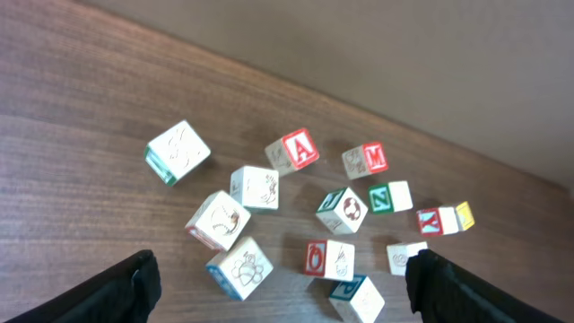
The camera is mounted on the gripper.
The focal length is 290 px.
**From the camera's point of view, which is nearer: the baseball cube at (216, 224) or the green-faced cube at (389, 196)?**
The baseball cube.

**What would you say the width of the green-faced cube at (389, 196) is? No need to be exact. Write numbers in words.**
Four centimetres.

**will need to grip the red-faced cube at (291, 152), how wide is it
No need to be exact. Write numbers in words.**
Four centimetres.

